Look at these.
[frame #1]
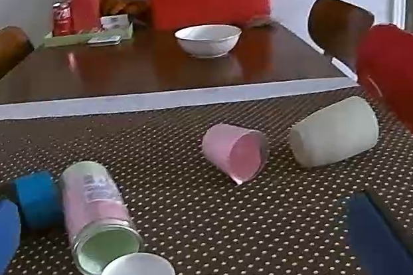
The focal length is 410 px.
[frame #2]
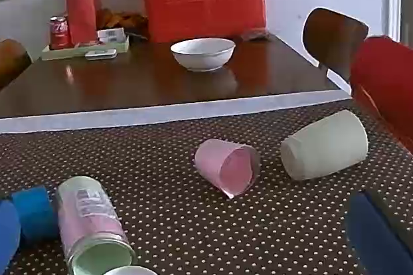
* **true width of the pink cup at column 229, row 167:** 3.5 in.
